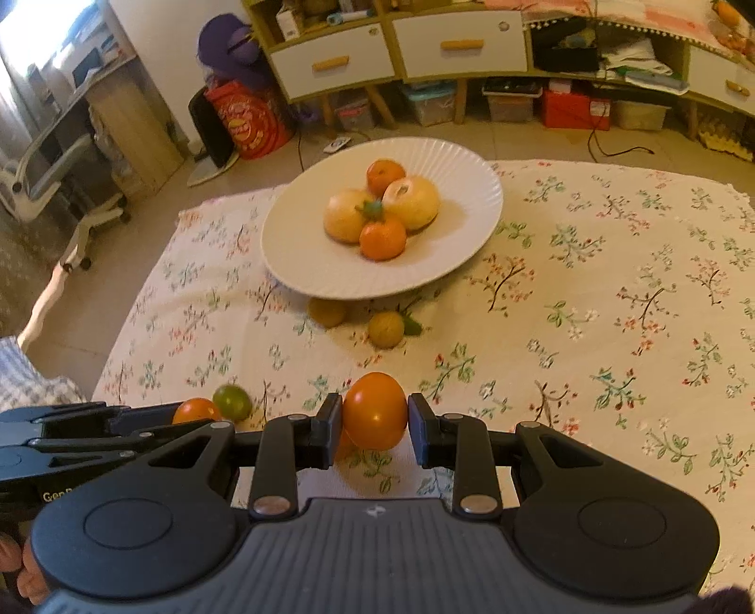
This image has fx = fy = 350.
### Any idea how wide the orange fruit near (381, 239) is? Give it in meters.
Approximately 0.039 m.

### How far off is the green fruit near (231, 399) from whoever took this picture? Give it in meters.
Approximately 0.237 m.

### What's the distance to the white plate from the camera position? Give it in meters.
Approximately 0.279 m.

